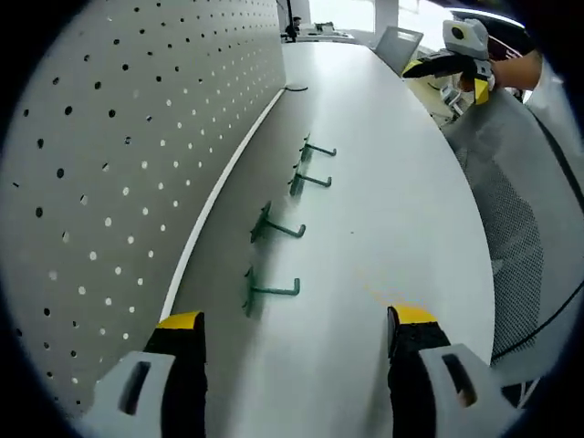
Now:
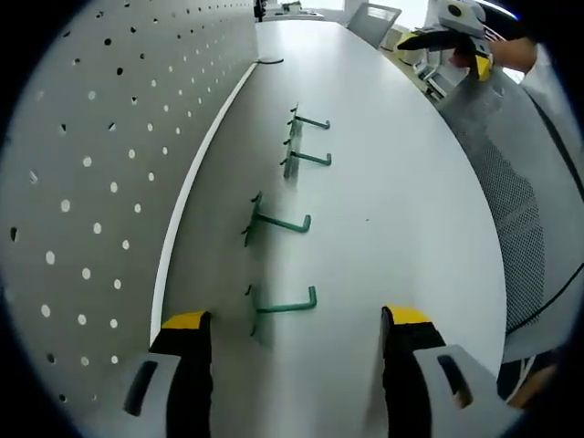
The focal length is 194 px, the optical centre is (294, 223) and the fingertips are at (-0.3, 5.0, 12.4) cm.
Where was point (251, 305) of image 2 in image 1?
[248, 284]
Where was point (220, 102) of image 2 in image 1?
[246, 128]
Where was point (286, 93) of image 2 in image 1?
[304, 121]
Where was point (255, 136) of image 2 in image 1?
[272, 159]
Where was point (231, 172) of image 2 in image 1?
[248, 187]
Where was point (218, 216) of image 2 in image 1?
[234, 218]
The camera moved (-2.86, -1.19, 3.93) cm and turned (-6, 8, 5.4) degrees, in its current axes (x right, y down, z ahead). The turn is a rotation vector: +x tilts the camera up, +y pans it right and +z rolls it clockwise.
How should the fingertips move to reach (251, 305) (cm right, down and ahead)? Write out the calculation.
Match in image 1: (248, 284)
Lens distortion: small
Without the rotation = (248, 284) rotated by (6, -8, -5.4) degrees = (225, 270)
Parallax in y = 270 - 305 = -35 px
Pixels from centre = 270 - 223 = 47 px
Depth = (focal length × move down - pixels from centre × move ahead) / parallax = (194 × (-1.19) - 47 × 3.93) / (-35) = (-230.86 - 184.71) / (-35) = -415.57 / (-35) = 11.9 cm
Right of the camera ≈ -2.9 cm
Down from the camera ≈ 5.5 cm
Offset = (right, down, depth) - fingertips = (-2.9, 5.5, 11.9) - (-0.3, 5.0, 12.4) = (-2.6, 0.5, -0.5) cm
Is that point where the fingertips would close? maybe
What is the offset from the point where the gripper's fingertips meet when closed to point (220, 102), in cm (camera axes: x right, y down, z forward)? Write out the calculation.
Match in image 1: (246, 128)
Lens distortion: too large to triangulate
Depth ≈ 19.9 cm
Right of the camera ≈ -9.5 cm
Down from the camera ≈ -15.4 cm
Offset = (right, down, depth) - fingertips = (-9.5, -15.4, 19.9) - (-0.3, 5.0, 12.4) = (-9.2, -20.4, 7.5) cm
Is that point where the fingertips would close? no
